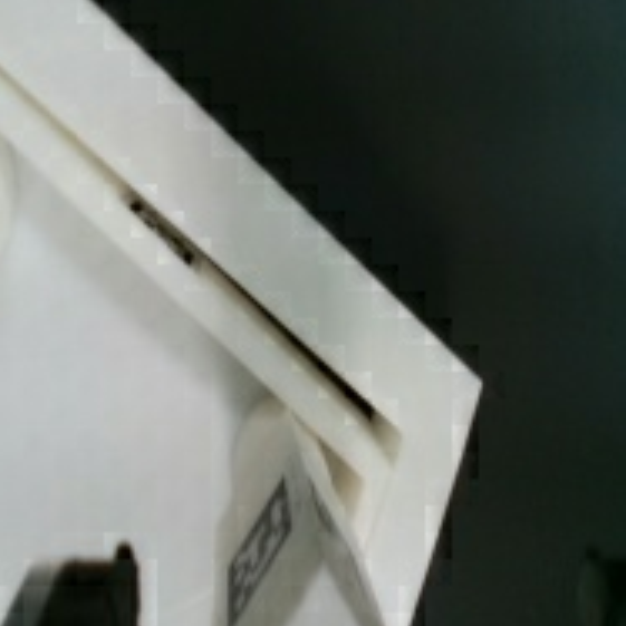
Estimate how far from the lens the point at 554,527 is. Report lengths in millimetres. 206
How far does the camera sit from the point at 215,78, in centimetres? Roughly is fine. 17
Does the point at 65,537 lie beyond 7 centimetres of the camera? Yes
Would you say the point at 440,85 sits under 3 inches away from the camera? No
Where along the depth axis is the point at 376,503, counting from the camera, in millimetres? 164
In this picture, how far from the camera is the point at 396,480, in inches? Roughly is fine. 7
